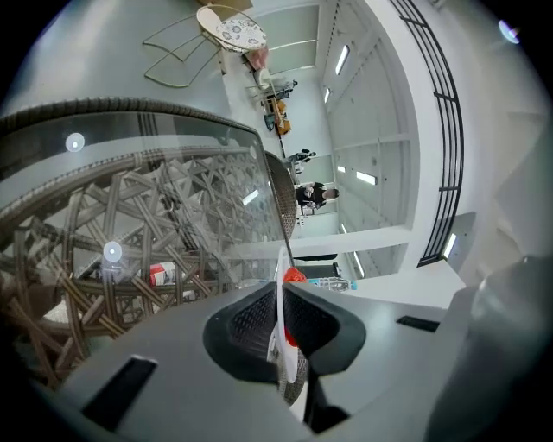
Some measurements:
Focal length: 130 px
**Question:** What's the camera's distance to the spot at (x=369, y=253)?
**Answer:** Approximately 342.2 centimetres

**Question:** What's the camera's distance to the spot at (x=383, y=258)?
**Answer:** Approximately 267.3 centimetres

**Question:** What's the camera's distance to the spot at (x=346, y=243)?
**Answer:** Approximately 174.3 centimetres

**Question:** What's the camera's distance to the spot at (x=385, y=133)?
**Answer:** Approximately 181.0 centimetres

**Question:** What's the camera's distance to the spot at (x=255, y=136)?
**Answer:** Approximately 30.1 centimetres

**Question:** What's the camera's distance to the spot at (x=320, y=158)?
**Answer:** Approximately 530.0 centimetres

